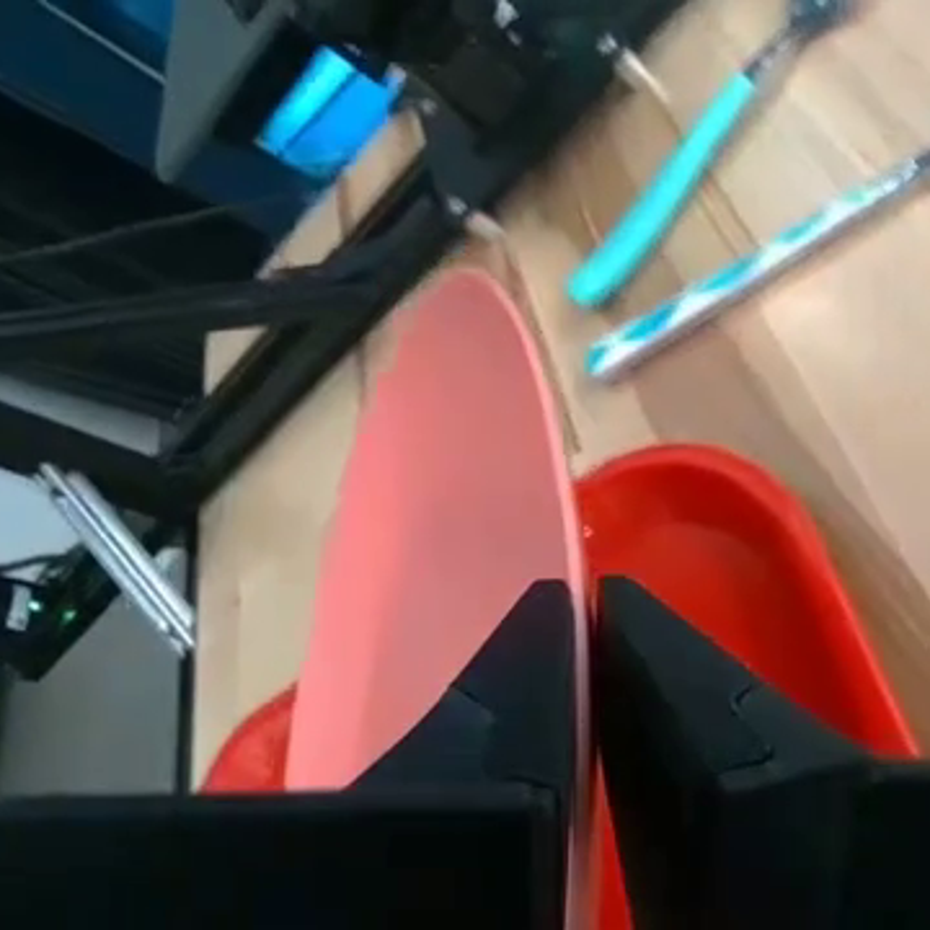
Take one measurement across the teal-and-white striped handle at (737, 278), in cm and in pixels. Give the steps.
True size ≈ 13.8 cm
Edges: (587, 370), (929, 161)
Size in pixels = sqrt((929 - 587)^2 + (370 - 161)^2) = 401 px
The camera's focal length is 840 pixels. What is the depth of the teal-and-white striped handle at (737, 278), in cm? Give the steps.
Depth = focal length * true size / size in pixels = 840 * 13.8 / 401 = 28.9 cm
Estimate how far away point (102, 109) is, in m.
2.223
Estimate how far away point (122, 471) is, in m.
0.561
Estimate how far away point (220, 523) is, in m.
0.571
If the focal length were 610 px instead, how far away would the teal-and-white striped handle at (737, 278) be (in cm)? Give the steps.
Depth = focal length * true size / size in pixels = 610 * 13.8 / 401 = 21.0 cm
